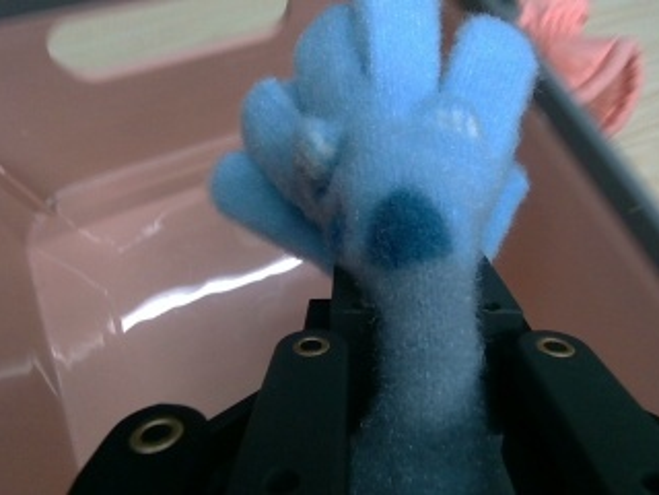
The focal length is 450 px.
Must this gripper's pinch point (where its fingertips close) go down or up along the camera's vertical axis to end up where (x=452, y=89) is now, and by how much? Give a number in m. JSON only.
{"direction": "up", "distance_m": 0.039}

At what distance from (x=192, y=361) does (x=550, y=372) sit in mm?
147

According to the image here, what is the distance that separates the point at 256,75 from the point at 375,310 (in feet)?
0.467

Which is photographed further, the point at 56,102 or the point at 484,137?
the point at 56,102

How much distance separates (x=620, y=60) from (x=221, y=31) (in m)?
0.168

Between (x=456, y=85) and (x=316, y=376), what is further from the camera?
(x=456, y=85)

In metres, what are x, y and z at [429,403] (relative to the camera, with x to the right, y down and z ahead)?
(0.017, 0.026, 0.074)

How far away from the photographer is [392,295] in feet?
0.259

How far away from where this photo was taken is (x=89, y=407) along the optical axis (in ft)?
0.563

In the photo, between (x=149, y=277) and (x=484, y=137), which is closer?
(x=484, y=137)

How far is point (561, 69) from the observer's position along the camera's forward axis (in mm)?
184

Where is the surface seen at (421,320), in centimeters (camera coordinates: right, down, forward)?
(1.6, 1.3, 7.7)

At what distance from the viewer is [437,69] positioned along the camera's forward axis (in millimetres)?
93

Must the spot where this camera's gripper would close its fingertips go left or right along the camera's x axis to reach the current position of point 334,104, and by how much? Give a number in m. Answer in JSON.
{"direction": "left", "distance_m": 0.018}

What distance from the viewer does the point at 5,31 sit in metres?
0.141

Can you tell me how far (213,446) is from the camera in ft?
0.206

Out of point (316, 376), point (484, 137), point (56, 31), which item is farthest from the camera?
point (56, 31)

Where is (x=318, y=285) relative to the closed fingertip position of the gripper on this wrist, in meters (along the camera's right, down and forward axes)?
(-0.024, 0.010, 0.082)

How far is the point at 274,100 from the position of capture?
0.100 meters

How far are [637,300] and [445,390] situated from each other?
90 mm

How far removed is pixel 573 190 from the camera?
0.134 m

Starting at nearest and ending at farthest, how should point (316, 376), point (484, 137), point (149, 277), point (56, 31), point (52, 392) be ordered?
point (316, 376), point (484, 137), point (56, 31), point (52, 392), point (149, 277)

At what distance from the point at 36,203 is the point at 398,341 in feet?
0.589

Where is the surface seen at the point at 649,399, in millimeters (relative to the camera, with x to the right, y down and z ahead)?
(94, 44, 122)

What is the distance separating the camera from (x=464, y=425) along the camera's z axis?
7.3 centimetres

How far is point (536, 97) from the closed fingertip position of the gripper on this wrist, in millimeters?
76

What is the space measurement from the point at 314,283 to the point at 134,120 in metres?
0.098
